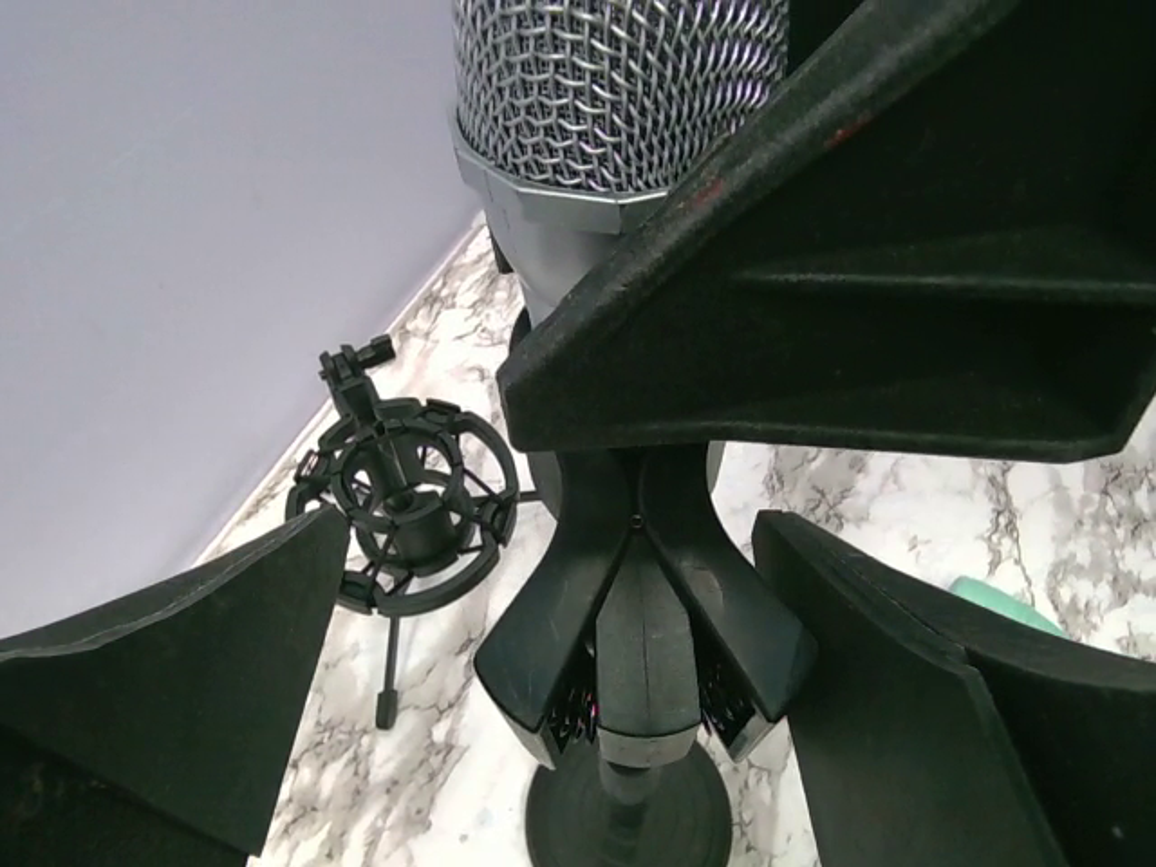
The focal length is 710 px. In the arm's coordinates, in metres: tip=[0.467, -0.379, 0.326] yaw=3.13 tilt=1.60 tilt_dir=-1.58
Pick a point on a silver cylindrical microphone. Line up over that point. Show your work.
Silver cylindrical microphone: pixel (591, 100)
Going straight down, the gripper lands at: (552, 531)
Offset right in the image ≈ 0.012 m
Offset up in the image ≈ 0.001 m
Image right, in the arm's axes = (cos(yaw), sin(yaw)) = (cos(3.13), sin(3.13)) = (-1.000, 0.012)
Image up, in the arm's axes = (-sin(yaw), cos(yaw)) = (-0.012, -1.000)
Move = offset right × image right + offset up × image up = 0.012 × (-1.000, 0.012) + 0.001 × (-0.012, -1.000) = (-0.012, -0.001) m
New position = tip + move = (0.467, -0.379) + (-0.012, -0.001) = (0.455, -0.380) m
Distance to move = √((-0.012)² + (-0.001)²) = 0.012 m
Lined up before the move (within 0.02 m)? 0.012 < 0.02, so yes
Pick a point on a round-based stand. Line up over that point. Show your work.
Round-based stand: pixel (575, 826)
Going straight down, the gripper lands at: (552, 531)
Offset right in the image ≈ -0.016 m (measured parallel to the ground, though from here the point appears right of the landing spot)
Offset up in the image ≈ 0.008 m (measured parallel to the ground, though from here the point appears below the landing spot)
Image right, in the arm's axes = (cos(yaw), sin(yaw)) = (cos(3.13), sin(3.13)) = (-1.000, 0.012)
Image up, in the arm's axes = (-sin(yaw), cos(yaw)) = (-0.012, -1.000)
Move = offset right × image right + offset up × image up = -0.016 × (-1.000, 0.012) + 0.008 × (-0.012, -1.000) = (0.016, -0.008) m
New position = tip + move = (0.467, -0.379) + (0.016, -0.008) = (0.483, -0.387) m
Distance to move = √(0.016² + (-0.008)²) = 0.018 m
Lined up before the move (within 0.02 m)? 0.018 < 0.02, so yes
